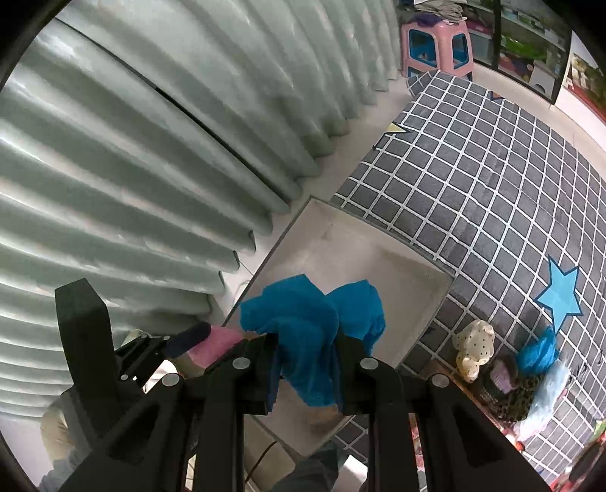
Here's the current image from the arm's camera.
**Work out how far the spot at pixel (347,397) is from the camera's viewpoint. (Unit: mm) Number only.**
67

**Is the spot at pixel (342,200) less than 900 mm away from where the picture was taken?**
Yes

**I'm trying to figure out if the spot at pixel (398,80) or the spot at pixel (377,212) is closer to the camera. Which?**
spot at pixel (377,212)

**Has the spot at pixel (343,247) got more than 200 mm of space between it and the camera?**
Yes

**How far back from the lens is the spot at pixel (430,138), in mm? Number only.**
337

**camera to the spot at pixel (334,272) distance pls
(Unit: mm) Number only.**
351

